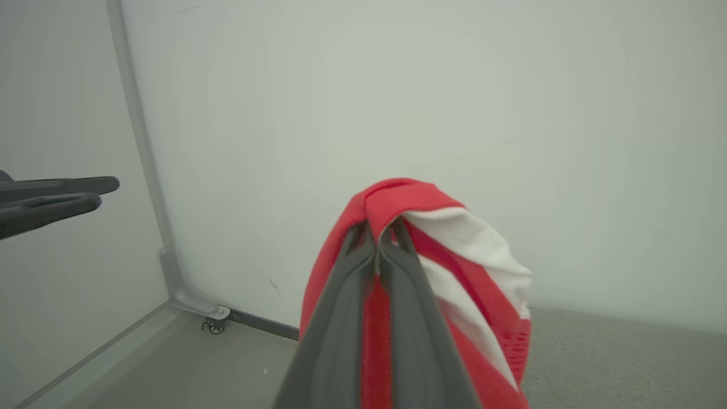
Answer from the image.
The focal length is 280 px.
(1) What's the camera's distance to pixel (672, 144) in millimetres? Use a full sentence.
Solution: Pixel (672, 144) has a depth from the camera of 347mm.
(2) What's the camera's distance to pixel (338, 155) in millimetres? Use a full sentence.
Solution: Pixel (338, 155) has a depth from the camera of 545mm.
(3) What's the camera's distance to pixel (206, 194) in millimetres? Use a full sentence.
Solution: Pixel (206, 194) has a depth from the camera of 719mm.
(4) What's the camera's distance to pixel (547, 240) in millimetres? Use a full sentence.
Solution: Pixel (547, 240) has a depth from the camera of 454mm.
